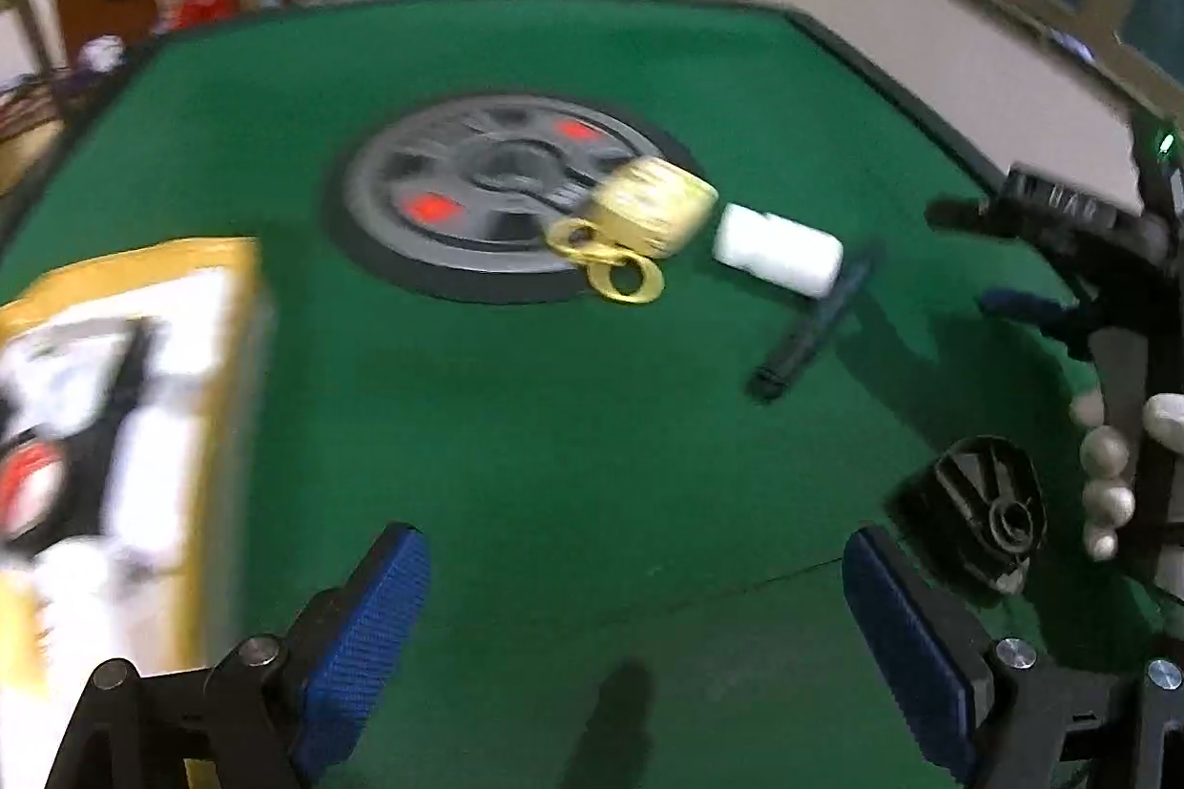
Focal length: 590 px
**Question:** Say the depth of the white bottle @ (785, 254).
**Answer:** approximately 28.2 centimeters

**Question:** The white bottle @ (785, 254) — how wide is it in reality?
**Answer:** approximately 3.3 centimeters

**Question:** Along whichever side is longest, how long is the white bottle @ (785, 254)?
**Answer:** approximately 6.4 centimeters

